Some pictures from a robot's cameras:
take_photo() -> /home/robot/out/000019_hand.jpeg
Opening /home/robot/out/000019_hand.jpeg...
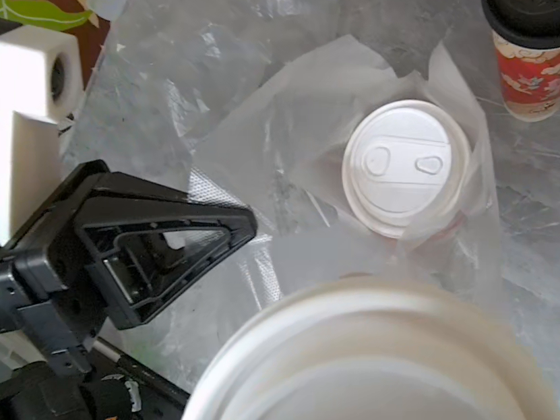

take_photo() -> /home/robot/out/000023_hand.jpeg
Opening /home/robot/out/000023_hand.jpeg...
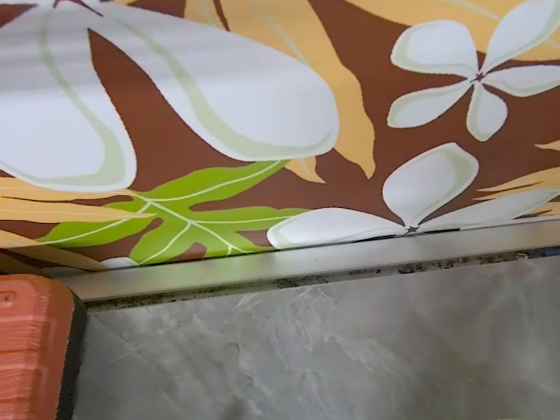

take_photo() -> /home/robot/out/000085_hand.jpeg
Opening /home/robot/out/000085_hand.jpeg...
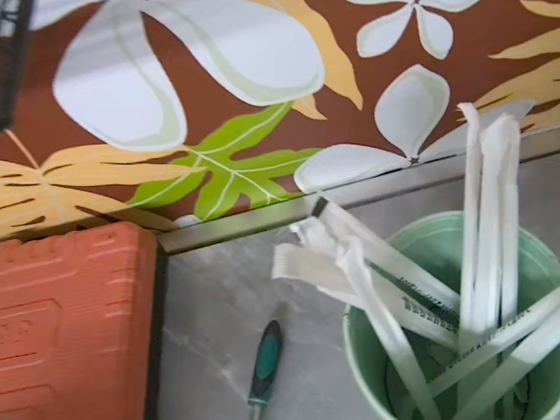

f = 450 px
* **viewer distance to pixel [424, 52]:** 33 cm
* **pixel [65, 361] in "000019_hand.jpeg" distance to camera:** 24 cm
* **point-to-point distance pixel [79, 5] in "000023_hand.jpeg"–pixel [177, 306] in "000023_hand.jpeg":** 22 cm
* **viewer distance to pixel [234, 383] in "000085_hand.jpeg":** 38 cm
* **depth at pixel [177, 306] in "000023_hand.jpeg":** 35 cm
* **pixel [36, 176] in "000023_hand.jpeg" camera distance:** 28 cm
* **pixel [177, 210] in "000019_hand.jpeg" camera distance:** 24 cm
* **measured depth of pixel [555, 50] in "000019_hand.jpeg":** 29 cm
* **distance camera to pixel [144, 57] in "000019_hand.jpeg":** 67 cm
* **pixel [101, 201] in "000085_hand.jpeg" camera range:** 45 cm
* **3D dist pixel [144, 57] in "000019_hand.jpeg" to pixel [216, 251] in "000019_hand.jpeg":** 49 cm
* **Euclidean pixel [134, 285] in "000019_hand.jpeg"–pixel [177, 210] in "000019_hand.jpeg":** 4 cm
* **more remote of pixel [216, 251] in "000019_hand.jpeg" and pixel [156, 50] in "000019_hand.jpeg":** pixel [156, 50] in "000019_hand.jpeg"
